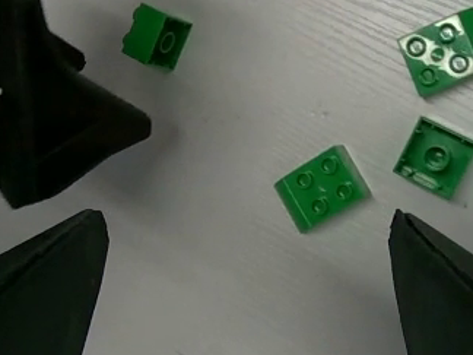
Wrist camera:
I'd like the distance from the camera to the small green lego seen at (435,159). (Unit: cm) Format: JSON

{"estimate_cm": 29.1}

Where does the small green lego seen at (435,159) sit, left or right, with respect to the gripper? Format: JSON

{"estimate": "right"}

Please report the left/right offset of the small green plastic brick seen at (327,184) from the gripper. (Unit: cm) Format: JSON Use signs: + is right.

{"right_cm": 3.6}

